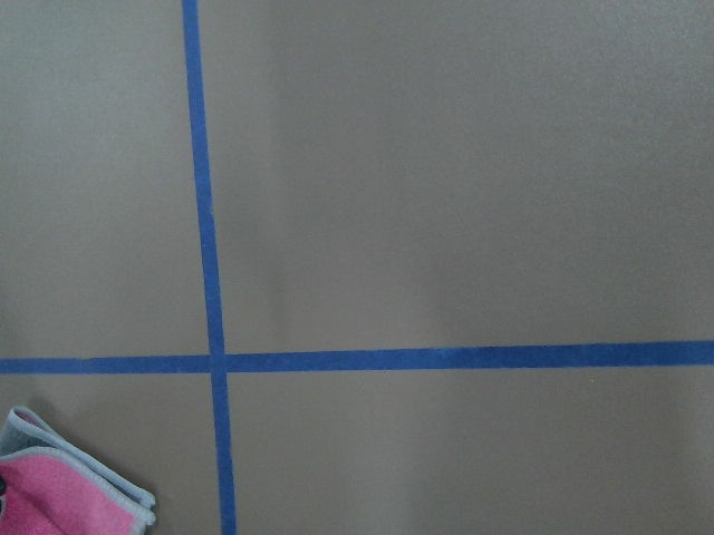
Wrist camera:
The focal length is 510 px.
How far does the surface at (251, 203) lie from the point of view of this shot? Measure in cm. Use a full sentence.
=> The surface at (251, 203) has a depth from the camera of 28.1 centimetres.
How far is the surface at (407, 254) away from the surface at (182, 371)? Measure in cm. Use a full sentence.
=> The vector from the surface at (407, 254) to the surface at (182, 371) has a length of 14.7 centimetres.
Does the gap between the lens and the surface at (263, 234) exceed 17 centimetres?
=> yes
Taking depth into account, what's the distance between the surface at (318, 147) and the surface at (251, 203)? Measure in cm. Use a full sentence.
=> The surface at (318, 147) and the surface at (251, 203) sit about 4.8 centimetres from each other.
